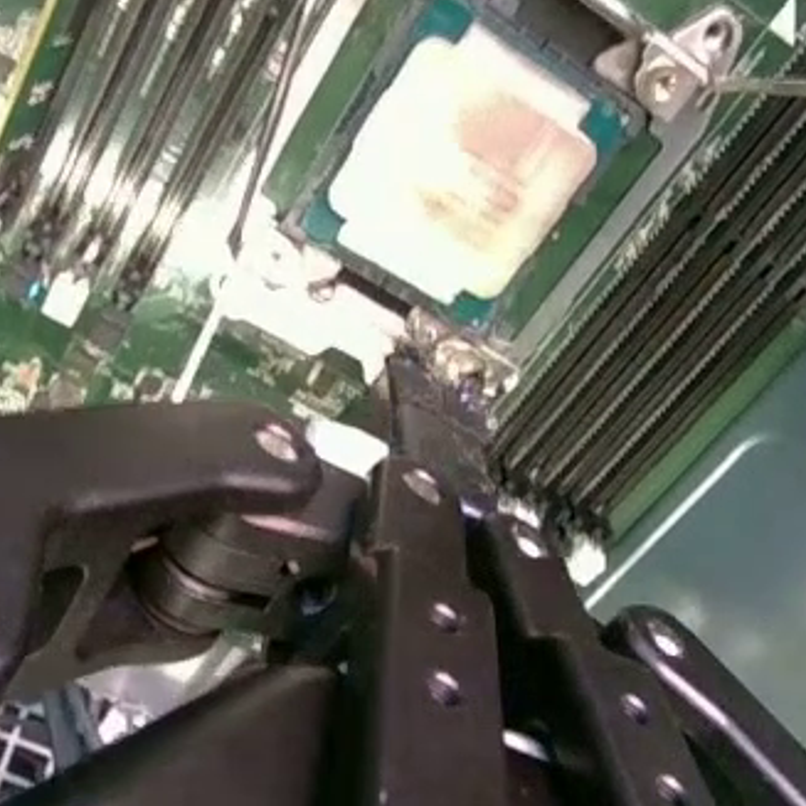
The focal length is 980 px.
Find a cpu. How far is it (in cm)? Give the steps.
Pixel: (469, 154)
Edge pixels: (382, 287), (546, 47)
Size in the image = sqrt((546 - 382)**2 + (287 - 47)**2) = 291 px
Actual size ~ 5.6 cm
Distance from the camera = focal length * actual size / size in the image = 980 * 5.6 / 291 = 18.9 cm
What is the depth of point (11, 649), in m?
0.070
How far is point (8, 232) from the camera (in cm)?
19.8
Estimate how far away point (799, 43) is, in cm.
18.7
